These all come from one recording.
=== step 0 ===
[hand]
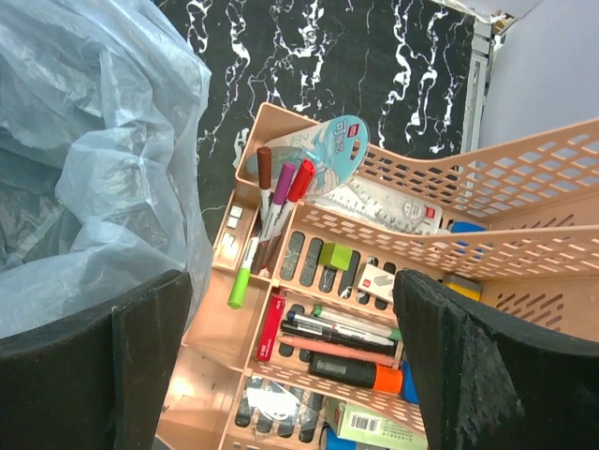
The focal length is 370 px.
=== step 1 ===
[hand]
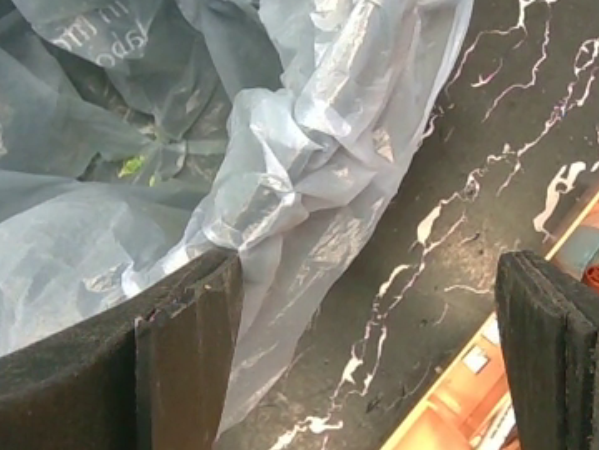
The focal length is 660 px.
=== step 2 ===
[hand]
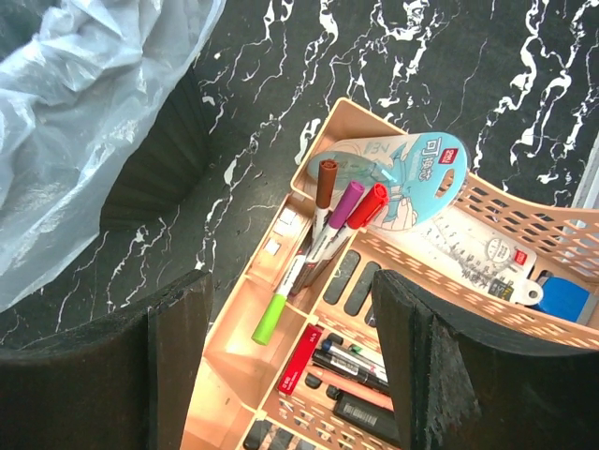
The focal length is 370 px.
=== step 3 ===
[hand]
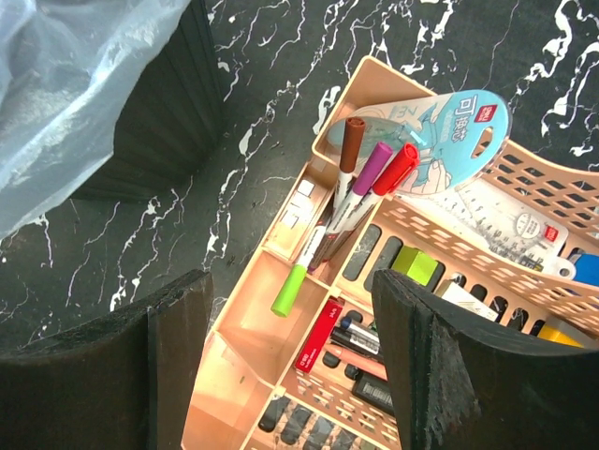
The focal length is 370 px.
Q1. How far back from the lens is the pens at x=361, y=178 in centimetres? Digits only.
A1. 25.5

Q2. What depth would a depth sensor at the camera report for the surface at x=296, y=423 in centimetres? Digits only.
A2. 34.2

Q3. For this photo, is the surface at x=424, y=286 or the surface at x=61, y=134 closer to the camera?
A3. surface at x=61, y=134

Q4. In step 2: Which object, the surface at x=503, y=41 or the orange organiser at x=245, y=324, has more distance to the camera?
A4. surface at x=503, y=41

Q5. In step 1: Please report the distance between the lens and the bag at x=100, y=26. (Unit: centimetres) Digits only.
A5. 31.9

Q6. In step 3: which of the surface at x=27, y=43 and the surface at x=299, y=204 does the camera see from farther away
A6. surface at x=299, y=204

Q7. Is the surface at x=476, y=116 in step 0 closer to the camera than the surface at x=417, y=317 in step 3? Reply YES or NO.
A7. NO.

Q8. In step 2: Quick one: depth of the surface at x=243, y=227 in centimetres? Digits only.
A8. 36.8

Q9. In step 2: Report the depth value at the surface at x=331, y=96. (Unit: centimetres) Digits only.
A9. 38.2

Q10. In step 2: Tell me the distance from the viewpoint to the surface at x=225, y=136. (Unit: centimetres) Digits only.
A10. 37.2

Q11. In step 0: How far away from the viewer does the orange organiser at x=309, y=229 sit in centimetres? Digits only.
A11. 43.3

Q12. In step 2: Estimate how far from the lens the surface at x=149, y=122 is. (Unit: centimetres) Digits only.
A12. 11.3

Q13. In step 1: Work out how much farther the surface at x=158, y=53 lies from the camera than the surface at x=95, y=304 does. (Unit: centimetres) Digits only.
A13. 20.5

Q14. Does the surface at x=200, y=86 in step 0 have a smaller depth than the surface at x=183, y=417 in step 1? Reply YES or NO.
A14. NO.

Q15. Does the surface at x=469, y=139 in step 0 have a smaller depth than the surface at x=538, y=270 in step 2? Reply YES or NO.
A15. NO.

